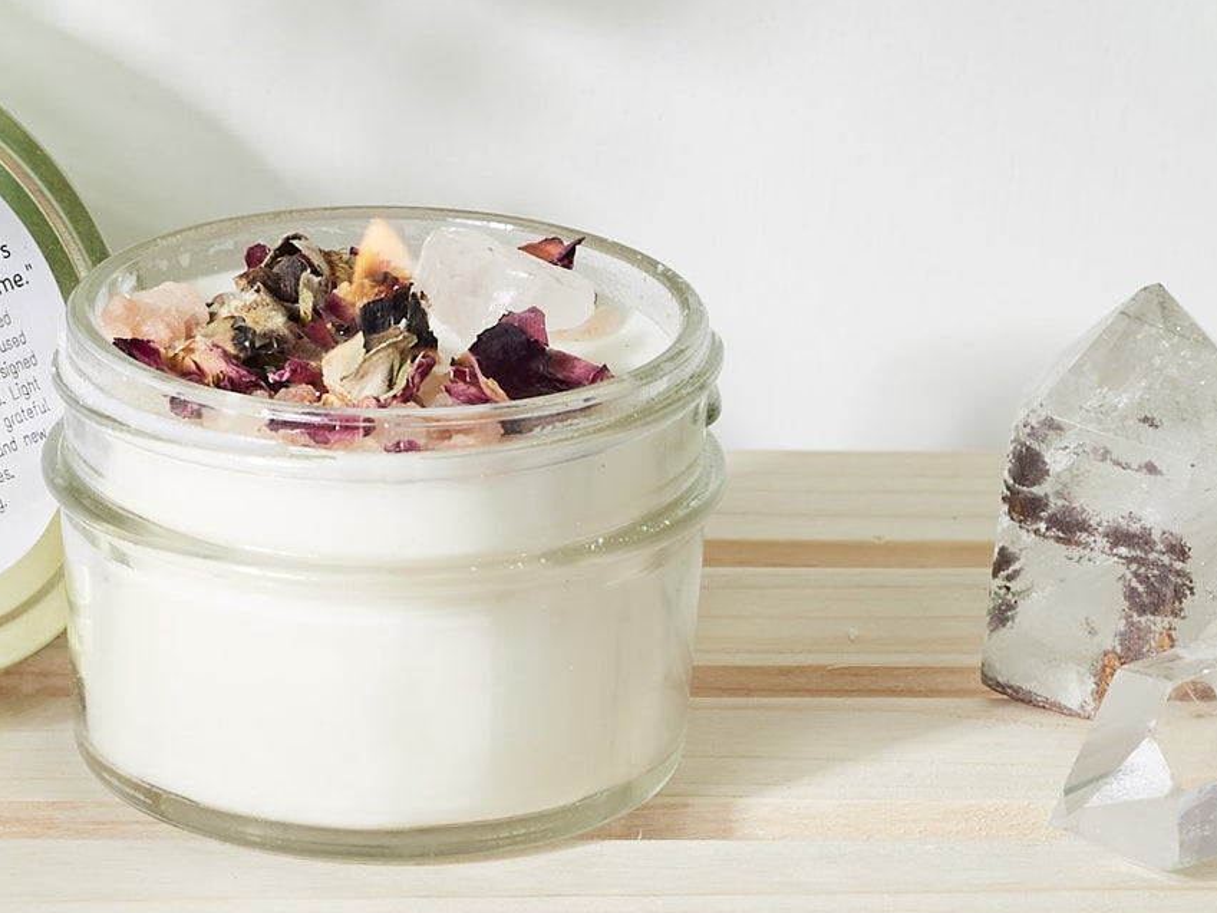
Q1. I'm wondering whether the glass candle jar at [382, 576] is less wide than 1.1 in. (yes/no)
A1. No

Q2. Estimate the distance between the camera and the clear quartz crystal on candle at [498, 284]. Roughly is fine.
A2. Approx. 16 in

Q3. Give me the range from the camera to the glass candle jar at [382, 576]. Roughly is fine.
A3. Approx. 15 in

